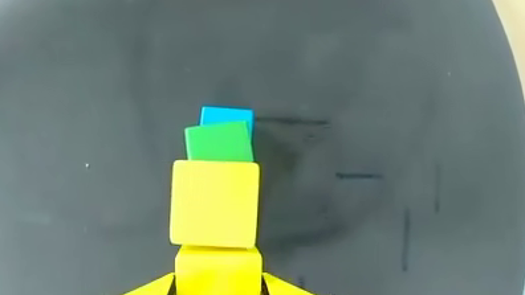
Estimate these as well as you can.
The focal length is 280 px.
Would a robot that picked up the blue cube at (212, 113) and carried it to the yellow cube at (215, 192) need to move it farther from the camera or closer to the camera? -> Closer
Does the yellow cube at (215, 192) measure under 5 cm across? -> Yes
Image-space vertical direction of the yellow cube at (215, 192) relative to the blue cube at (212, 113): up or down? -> Down
